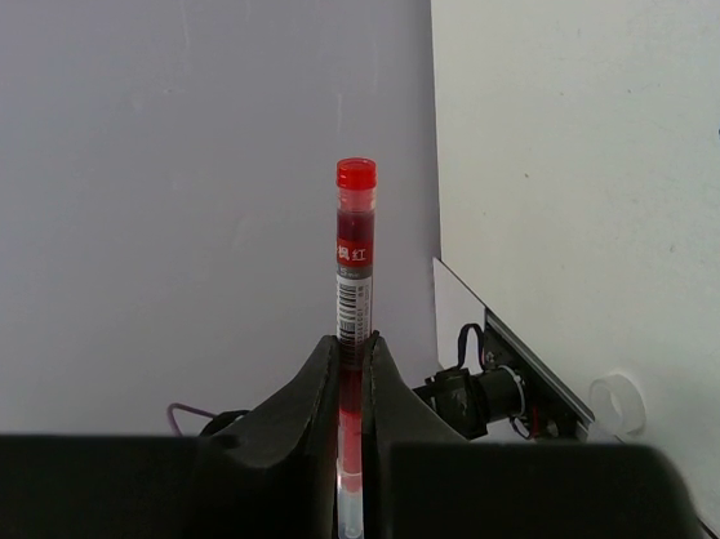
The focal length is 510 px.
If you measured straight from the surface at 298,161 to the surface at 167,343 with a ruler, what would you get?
Close to 36cm.

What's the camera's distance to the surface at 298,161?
Somewhere near 76cm.

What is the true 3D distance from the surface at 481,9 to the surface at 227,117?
Around 36cm, point to point.

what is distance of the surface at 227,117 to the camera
The camera is 71cm from the surface at 227,117.

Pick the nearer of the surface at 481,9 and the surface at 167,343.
The surface at 481,9 sits closer.

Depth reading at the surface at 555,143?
Approximately 47cm.

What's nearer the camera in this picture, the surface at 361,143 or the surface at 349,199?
Pretty sure it's the surface at 349,199.

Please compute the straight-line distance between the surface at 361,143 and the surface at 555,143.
That's roughly 36cm.

